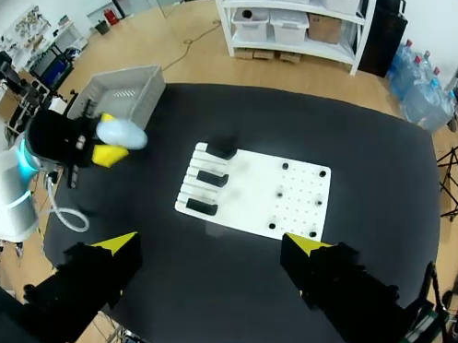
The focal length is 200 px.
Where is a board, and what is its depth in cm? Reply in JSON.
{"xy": [253, 195], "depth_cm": 36.8}
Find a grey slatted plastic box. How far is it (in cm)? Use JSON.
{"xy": [124, 94], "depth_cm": 58.7}
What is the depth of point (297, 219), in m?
0.333
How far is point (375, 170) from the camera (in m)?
0.330
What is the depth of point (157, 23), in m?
2.313
